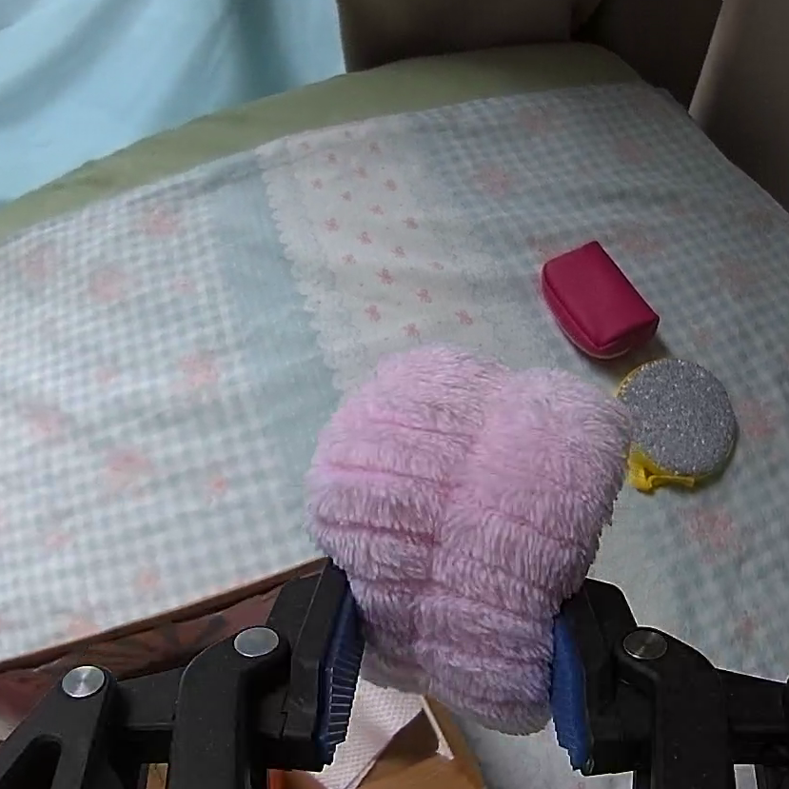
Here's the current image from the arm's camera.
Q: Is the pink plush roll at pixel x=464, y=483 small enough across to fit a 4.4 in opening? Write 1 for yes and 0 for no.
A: 1
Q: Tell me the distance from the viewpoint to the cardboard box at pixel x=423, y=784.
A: The camera is 29.5 cm from the cardboard box at pixel x=423, y=784.
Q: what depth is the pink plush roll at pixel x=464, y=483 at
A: Its depth is about 9.0 cm.
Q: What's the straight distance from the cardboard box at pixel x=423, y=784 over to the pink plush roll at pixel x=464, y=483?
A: Looks like 30.6 cm.
